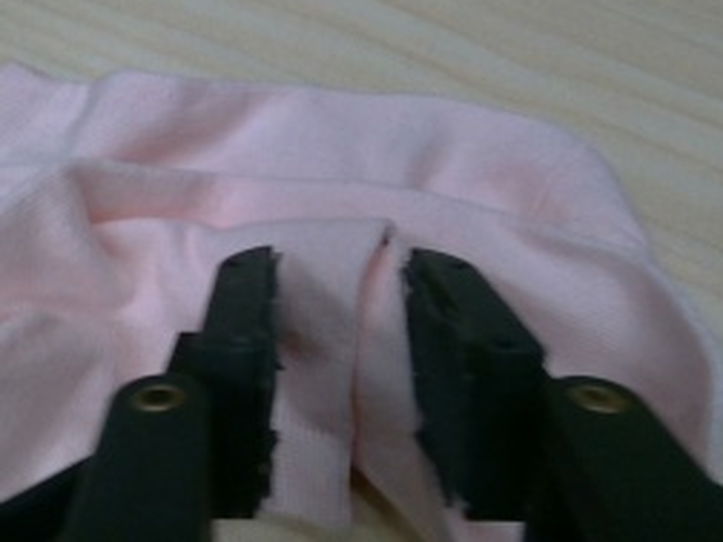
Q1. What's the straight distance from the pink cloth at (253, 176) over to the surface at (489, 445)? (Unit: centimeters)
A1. 8.0

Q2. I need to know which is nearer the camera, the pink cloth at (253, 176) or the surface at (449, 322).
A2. surface at (449, 322)

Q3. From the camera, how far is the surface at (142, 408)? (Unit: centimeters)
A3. 6.5

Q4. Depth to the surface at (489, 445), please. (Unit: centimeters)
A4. 7.6

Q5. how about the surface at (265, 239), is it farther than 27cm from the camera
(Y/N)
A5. N.

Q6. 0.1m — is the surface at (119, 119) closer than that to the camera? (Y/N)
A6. N.

